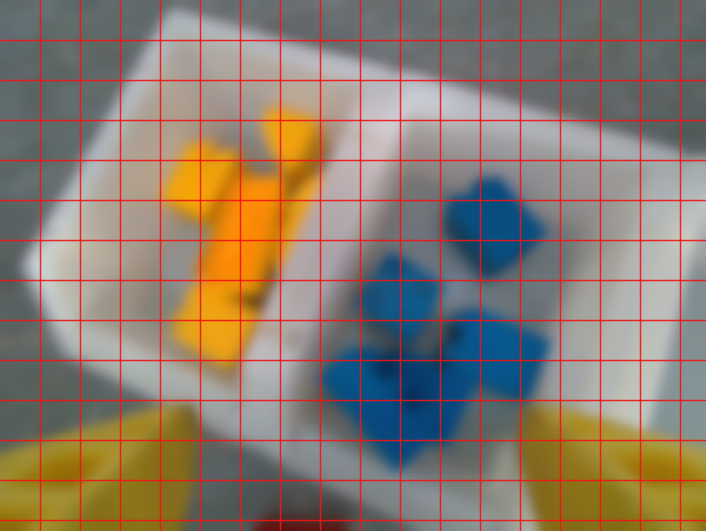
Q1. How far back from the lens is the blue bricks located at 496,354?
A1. 19.8 cm

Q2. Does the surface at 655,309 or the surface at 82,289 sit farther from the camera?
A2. the surface at 82,289

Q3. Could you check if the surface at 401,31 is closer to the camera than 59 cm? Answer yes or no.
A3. yes

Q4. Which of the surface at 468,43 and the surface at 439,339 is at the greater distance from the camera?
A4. the surface at 468,43

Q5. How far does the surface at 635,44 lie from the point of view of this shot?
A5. 26.6 cm

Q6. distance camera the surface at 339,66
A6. 19.4 cm

